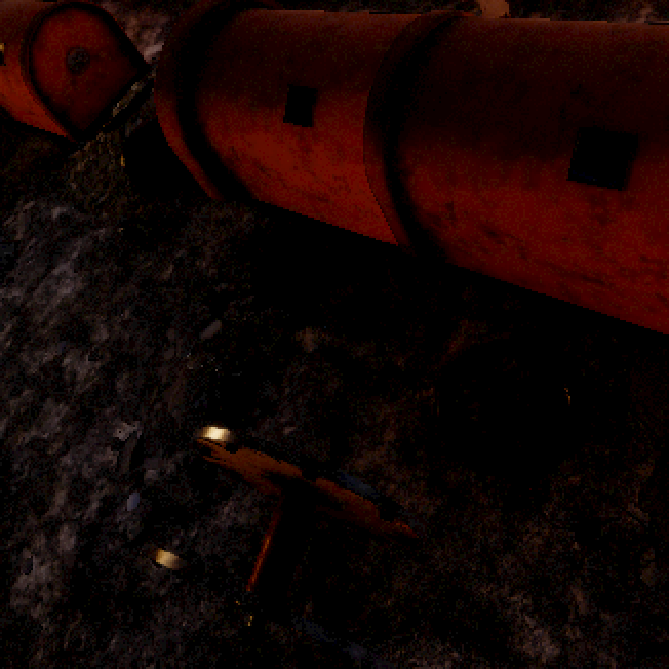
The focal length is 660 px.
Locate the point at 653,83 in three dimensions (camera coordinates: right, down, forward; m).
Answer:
(2.24, -1.82, 4.86)

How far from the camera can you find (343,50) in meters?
6.37

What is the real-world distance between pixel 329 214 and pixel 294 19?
91.0 inches

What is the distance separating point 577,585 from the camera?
563 centimetres

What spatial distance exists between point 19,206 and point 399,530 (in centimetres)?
934

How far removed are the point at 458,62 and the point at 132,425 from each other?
17.6ft

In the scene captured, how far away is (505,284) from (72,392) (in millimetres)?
5447

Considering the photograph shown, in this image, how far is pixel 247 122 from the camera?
7230 mm

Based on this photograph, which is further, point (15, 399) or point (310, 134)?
point (15, 399)

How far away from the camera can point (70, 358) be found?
8.70 meters

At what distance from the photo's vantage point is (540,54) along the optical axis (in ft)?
17.6

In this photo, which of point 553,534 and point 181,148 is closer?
point 553,534

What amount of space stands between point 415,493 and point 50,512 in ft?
14.3

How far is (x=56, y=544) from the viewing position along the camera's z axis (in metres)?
7.51

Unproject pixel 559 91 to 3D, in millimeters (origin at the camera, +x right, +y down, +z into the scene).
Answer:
(1717, -1911, 5181)

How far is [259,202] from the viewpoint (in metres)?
8.76

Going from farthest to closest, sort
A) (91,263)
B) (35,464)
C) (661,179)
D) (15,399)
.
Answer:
1. (91,263)
2. (15,399)
3. (35,464)
4. (661,179)

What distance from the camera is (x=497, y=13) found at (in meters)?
8.69

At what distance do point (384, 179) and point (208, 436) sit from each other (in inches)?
118

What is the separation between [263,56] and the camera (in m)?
6.93

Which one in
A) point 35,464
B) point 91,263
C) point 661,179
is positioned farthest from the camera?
point 91,263

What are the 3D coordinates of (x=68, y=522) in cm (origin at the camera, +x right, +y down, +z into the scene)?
(-306, 210, 755)

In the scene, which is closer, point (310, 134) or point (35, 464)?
point (310, 134)
